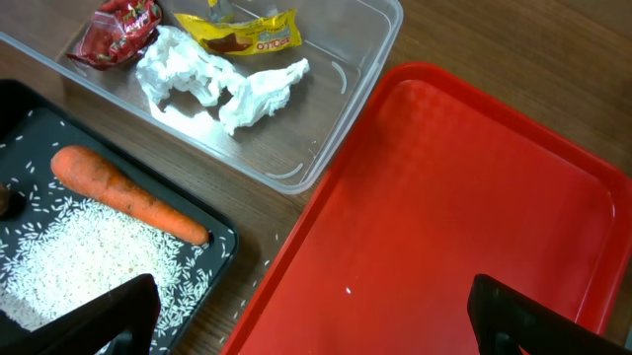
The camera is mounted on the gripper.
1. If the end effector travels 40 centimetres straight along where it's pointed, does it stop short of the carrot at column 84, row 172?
no
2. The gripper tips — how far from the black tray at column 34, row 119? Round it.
15 inches
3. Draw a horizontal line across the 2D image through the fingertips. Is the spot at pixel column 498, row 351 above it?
no
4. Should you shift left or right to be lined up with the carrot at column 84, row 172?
left
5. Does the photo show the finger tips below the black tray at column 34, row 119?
yes
